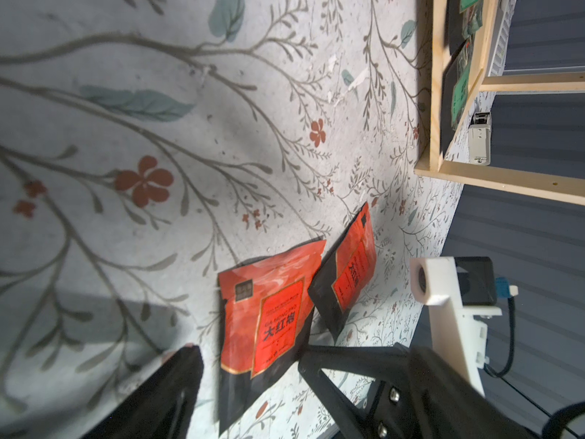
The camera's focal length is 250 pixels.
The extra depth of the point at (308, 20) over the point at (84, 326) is 1.3 inches.
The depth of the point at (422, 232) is 14.9 inches.
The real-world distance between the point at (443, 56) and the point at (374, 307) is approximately 9.5 inches.
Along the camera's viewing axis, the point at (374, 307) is 11.4 inches out.
